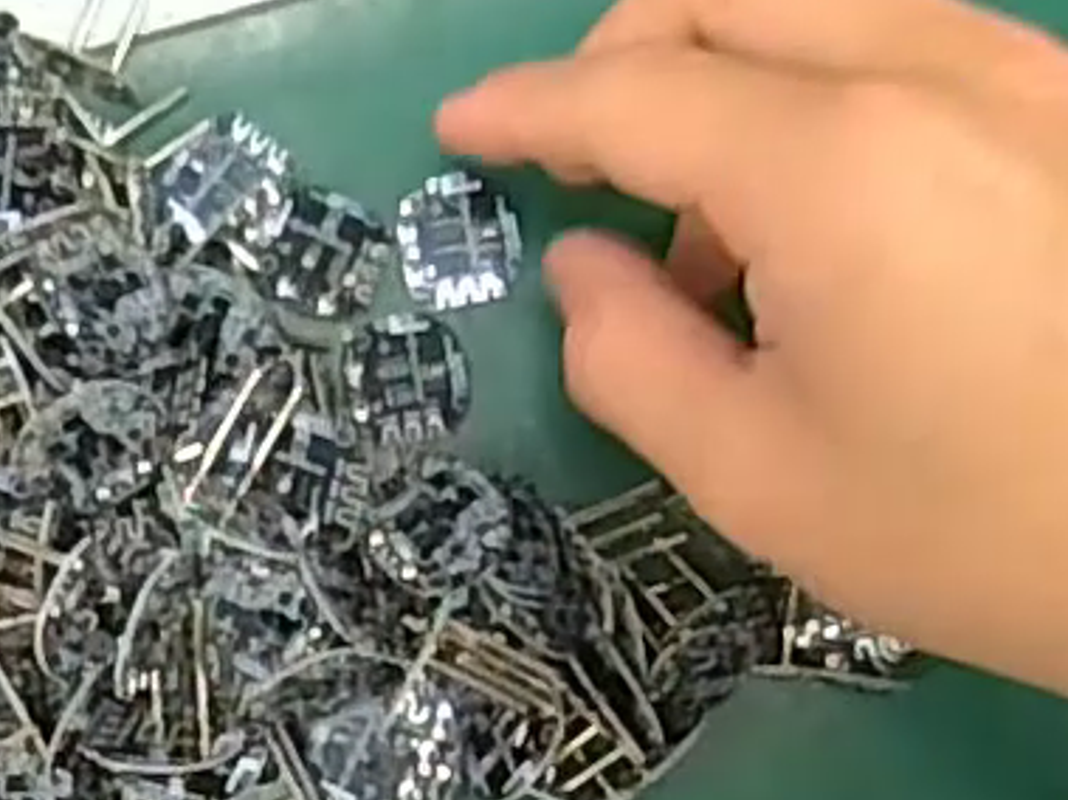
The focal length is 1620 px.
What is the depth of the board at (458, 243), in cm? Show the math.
Opposite edges: (453, 169), (452, 315)
Physical span ≈ 2.7 cm
Apparent span = sqrt((453 - 452)^2 + (315 - 169)^2) = 146 px
Distance = focal length * physical span / apparent span = 1620 * 2.7 / 146 = 30.0 cm
